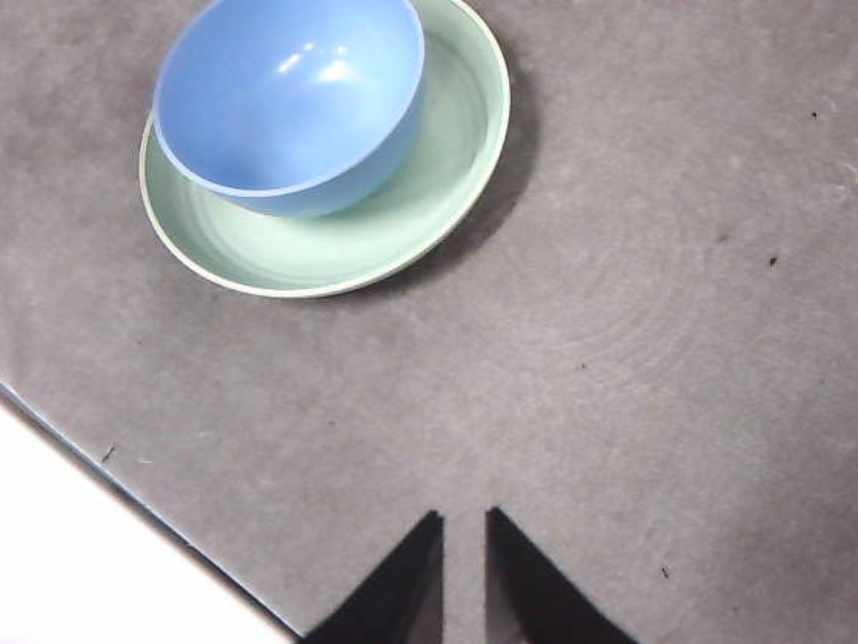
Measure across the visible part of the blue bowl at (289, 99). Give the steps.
Real span ≈ 13.1 cm
Edges: (154, 108), (420, 108)
Apparent span = 420 - 154 = 266 px
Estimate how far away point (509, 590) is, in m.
0.092
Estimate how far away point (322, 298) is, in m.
0.353
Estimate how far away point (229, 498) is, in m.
0.326
